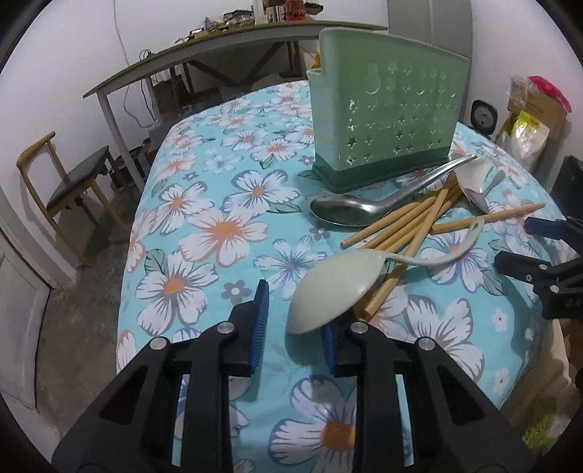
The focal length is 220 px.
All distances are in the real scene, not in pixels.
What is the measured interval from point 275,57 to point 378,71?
172.1cm

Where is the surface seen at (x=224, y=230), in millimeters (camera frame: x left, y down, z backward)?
(54, -1, -170)

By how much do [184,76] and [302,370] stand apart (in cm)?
204.9

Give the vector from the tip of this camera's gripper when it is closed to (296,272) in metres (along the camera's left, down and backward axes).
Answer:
(-0.002, -0.008, -0.013)

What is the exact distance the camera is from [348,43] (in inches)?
4.29

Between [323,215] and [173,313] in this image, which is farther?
[323,215]

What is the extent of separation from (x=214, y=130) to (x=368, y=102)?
0.280 metres

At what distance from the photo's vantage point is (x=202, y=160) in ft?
0.848

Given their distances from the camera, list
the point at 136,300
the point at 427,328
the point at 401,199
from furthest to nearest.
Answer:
the point at 401,199 > the point at 136,300 > the point at 427,328

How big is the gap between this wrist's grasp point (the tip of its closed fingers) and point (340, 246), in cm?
4.7

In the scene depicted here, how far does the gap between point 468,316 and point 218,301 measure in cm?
16.1

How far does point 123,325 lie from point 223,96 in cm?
132.1

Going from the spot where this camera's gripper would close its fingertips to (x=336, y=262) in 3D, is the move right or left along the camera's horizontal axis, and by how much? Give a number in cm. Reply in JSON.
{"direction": "right", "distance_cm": 1.9}

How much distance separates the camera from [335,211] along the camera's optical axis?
0.555 ft

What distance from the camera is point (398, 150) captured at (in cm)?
19.4

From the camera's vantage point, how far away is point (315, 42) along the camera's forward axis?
1.409 meters

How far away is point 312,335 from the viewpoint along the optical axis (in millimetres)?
113

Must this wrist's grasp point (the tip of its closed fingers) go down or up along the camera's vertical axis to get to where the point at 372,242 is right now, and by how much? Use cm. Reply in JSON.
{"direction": "up", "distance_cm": 2.7}

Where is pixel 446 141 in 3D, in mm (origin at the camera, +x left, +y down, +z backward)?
(-187, -109, -209)

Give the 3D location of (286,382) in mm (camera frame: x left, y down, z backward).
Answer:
(3, 77, -95)

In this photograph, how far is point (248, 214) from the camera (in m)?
0.182

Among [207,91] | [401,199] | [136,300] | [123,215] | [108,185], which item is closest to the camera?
[136,300]

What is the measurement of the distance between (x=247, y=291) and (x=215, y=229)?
6.4cm

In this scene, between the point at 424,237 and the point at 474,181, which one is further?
the point at 474,181

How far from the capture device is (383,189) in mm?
192

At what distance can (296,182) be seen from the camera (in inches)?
8.34
